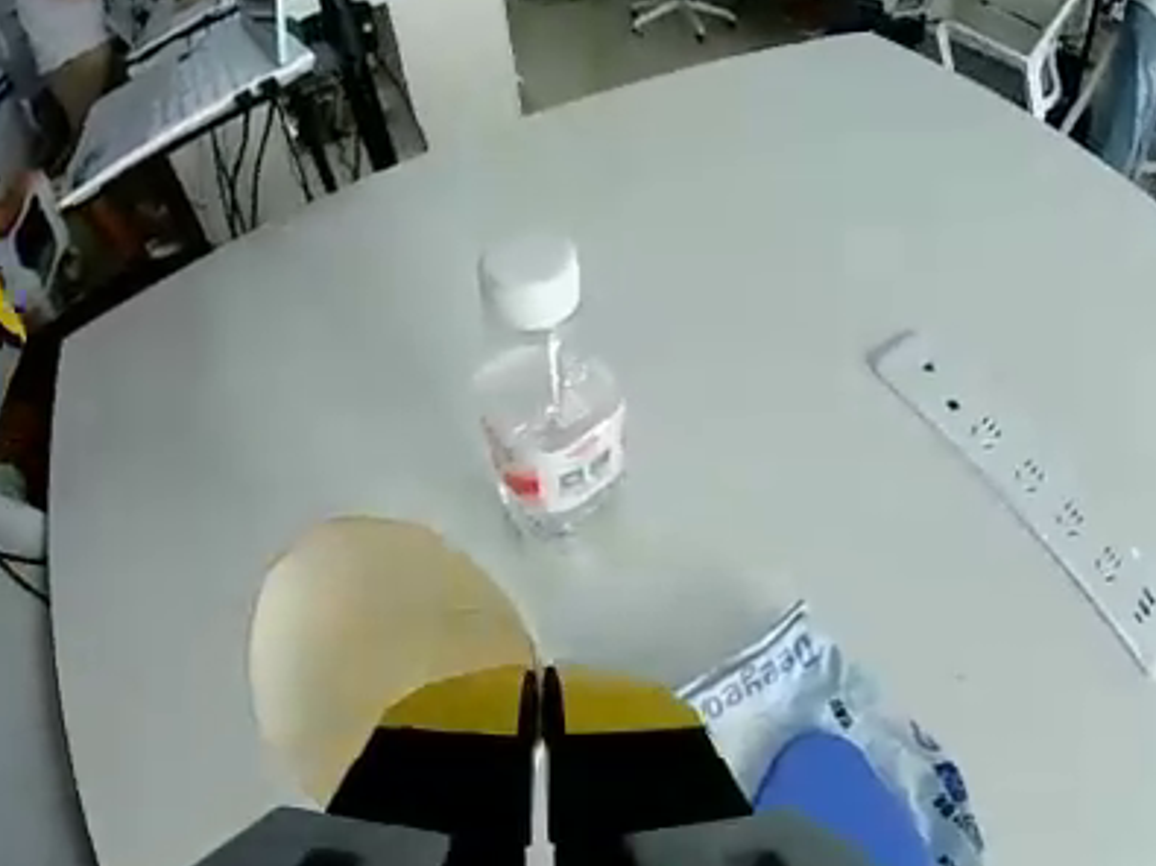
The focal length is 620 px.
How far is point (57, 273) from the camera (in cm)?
144.5
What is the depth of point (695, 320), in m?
0.409
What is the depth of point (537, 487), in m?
0.246
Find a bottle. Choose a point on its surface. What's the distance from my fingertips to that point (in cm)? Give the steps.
Where the fingertips would meet: pixel (582, 637), depth ≈ 12.8 cm
Bottle: pixel (548, 405), depth ≈ 22.0 cm
Ahead = object depth - fingertip depth = 22.0 - 12.8 = 9.2 cm
Right of the fingertips ≈ -0.5 cm
Down from the fingertips ≈ -4.8 cm
Distance = √(ahead² + right² + down²) = √(9.2² + (-0.5)² + (-4.8)²) = 10.4 cm
